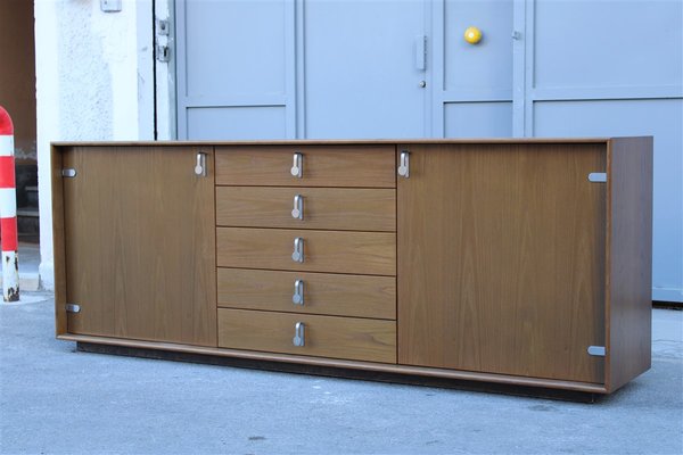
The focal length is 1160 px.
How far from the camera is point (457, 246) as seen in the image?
15.1 ft

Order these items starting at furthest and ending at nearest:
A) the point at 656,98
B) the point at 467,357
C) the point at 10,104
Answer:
the point at 10,104
the point at 656,98
the point at 467,357

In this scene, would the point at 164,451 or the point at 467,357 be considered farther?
the point at 467,357

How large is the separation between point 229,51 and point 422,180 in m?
2.96

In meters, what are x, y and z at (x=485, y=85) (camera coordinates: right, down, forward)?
(0.81, -0.80, 6.57)

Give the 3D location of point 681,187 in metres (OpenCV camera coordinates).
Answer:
(1.79, -0.21, 6.11)

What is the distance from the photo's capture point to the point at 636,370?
4.65 metres

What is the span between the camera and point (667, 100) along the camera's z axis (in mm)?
6105

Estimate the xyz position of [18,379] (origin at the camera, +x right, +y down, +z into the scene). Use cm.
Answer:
(-139, 65, 500)

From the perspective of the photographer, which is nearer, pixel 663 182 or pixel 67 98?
pixel 663 182

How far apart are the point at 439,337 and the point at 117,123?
3.46 metres

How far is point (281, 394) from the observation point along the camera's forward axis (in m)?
4.66

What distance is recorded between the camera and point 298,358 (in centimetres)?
494

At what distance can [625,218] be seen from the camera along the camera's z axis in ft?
14.5

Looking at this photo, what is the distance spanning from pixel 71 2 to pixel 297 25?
4.92 feet

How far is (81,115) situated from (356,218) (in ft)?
10.5

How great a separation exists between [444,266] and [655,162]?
2017 millimetres

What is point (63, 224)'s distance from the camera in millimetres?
5531

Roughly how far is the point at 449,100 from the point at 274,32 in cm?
123

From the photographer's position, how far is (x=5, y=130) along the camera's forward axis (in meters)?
6.64

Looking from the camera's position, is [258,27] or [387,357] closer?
[387,357]

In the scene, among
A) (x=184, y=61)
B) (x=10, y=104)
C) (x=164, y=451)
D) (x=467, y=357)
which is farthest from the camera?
(x=10, y=104)

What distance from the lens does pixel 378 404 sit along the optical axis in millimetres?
4480
